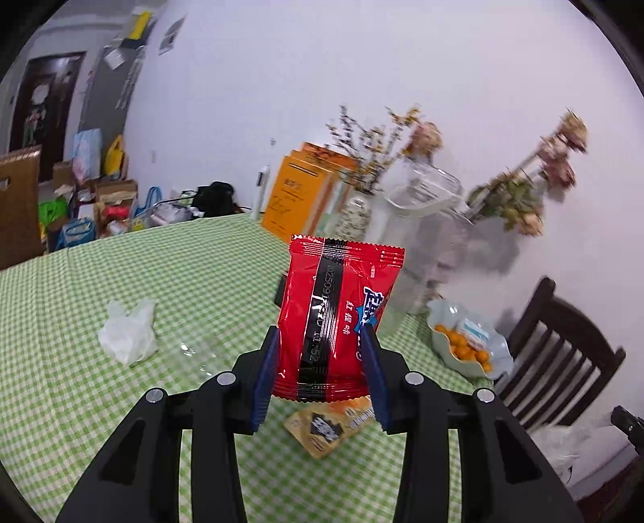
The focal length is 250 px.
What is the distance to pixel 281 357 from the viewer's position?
11.1 cm

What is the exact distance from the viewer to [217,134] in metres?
0.888

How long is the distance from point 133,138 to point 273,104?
1.752 m

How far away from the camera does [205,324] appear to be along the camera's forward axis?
0.314m

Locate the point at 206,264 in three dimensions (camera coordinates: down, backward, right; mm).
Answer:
(-12, -435, -212)

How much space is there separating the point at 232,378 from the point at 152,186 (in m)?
1.779

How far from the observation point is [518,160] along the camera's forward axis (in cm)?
39.0

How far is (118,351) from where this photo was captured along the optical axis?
201 mm

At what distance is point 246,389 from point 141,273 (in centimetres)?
39.1

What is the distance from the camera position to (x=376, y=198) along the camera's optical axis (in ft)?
1.959

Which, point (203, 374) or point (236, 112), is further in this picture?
point (236, 112)

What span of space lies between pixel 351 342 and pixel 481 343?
0.436 m

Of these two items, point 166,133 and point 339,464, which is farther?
point 166,133

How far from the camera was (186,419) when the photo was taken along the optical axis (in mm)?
61

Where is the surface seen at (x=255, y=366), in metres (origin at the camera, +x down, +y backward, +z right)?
(0.035, -0.083, -0.023)

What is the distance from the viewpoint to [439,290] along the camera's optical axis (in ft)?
1.928
